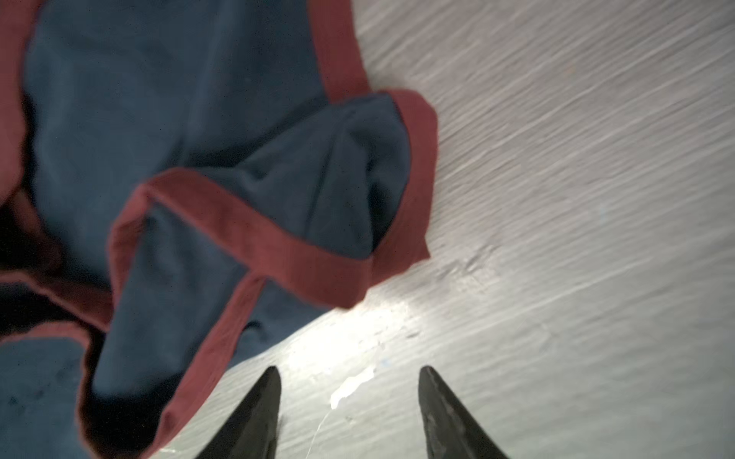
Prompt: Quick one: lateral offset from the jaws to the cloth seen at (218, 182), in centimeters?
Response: My estimate is 5.0 centimeters to the left.

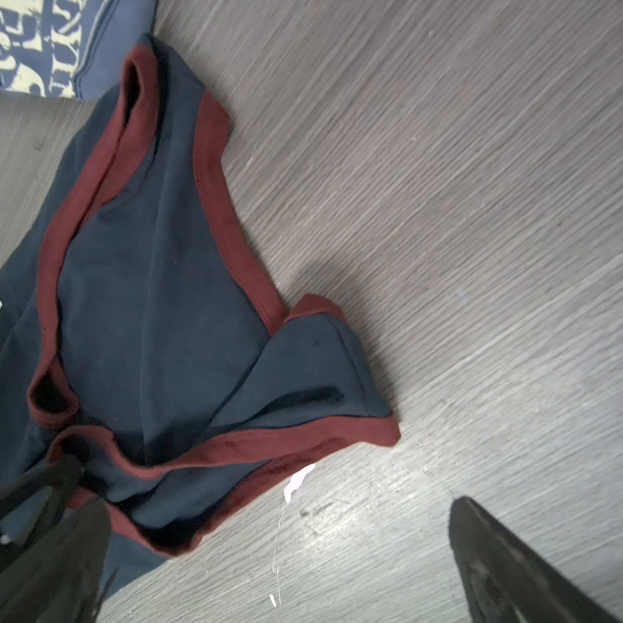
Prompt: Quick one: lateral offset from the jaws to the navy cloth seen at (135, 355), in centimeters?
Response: My estimate is 10.9 centimeters to the left.

